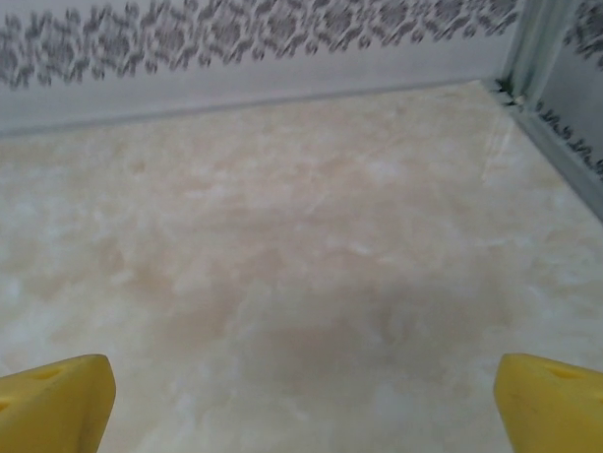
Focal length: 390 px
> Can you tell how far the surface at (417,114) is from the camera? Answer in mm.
The surface at (417,114) appears at a camera distance of 400mm.
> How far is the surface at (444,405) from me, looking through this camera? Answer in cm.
The z-distance from the camera to the surface at (444,405) is 21cm.
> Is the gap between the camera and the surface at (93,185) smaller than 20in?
yep
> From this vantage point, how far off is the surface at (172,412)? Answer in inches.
In camera coordinates, the surface at (172,412) has a depth of 9in.
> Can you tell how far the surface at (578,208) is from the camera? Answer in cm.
Along the camera's viewing axis, the surface at (578,208) is 30cm out.
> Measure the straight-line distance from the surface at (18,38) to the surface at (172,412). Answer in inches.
Going straight from the surface at (18,38) to the surface at (172,412) covers 16in.
